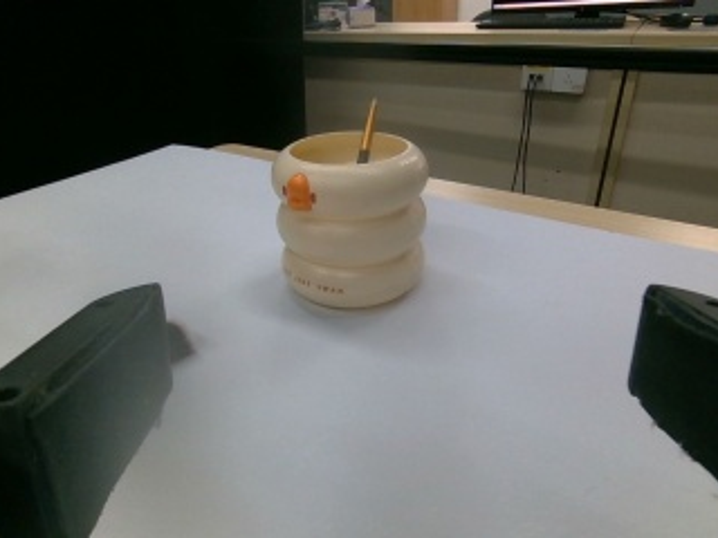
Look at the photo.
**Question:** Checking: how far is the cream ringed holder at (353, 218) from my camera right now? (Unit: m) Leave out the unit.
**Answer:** 0.293

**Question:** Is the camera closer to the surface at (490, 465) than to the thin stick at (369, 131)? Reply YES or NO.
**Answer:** YES.

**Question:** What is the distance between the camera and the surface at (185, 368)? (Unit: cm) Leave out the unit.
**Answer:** 28.3

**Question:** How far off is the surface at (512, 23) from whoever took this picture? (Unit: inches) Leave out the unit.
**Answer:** 59.6

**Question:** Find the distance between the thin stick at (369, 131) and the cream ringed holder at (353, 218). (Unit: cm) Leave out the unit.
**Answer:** 8.6

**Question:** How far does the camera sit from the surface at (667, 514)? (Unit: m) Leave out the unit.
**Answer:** 0.196

